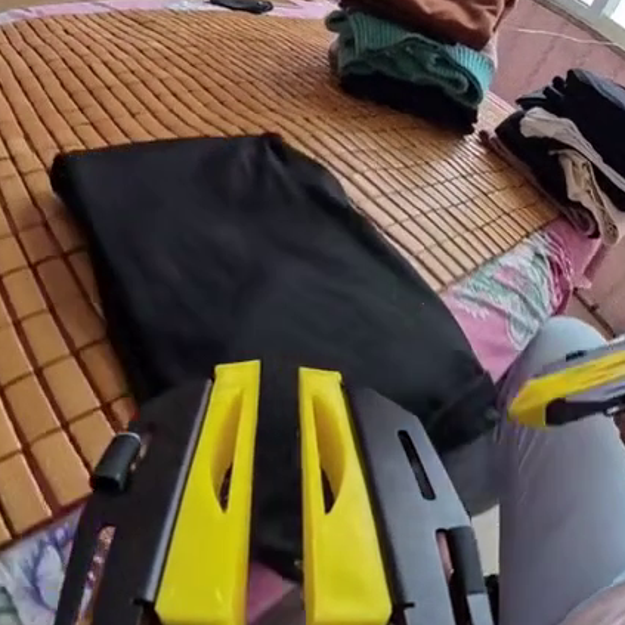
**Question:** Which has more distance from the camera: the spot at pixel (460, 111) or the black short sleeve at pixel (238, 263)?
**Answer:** spot at pixel (460, 111)

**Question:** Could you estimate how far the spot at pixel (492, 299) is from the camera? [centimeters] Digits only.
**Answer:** 41.3

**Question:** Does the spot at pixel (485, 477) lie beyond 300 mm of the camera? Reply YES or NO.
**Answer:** YES.

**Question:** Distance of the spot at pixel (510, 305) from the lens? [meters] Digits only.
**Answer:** 0.426

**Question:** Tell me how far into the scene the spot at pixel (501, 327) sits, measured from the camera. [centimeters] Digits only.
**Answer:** 40.2

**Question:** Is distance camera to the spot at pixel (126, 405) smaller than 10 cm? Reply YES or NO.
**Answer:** NO.

